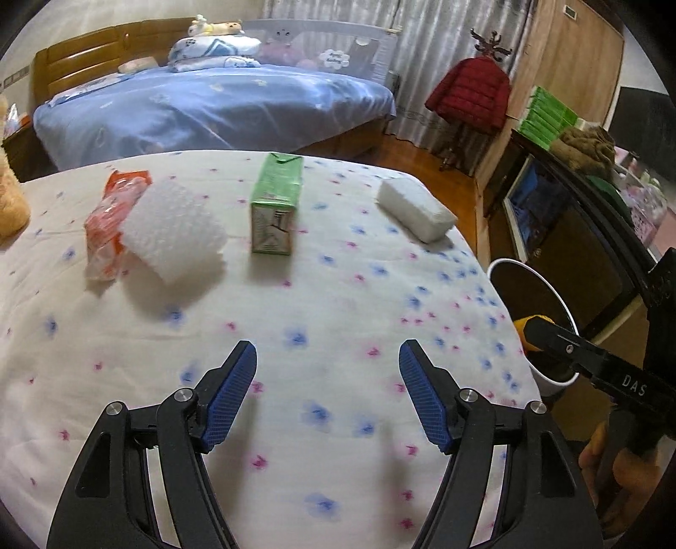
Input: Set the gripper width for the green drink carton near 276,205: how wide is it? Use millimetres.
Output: 32 mm
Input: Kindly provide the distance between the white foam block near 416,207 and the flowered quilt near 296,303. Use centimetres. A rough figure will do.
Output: 15 cm
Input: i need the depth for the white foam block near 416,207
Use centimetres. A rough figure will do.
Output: 23 cm
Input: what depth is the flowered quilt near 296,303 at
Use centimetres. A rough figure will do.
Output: 17 cm
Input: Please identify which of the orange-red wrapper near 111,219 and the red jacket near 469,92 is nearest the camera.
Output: the orange-red wrapper
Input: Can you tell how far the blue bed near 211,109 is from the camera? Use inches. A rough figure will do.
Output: 17 in
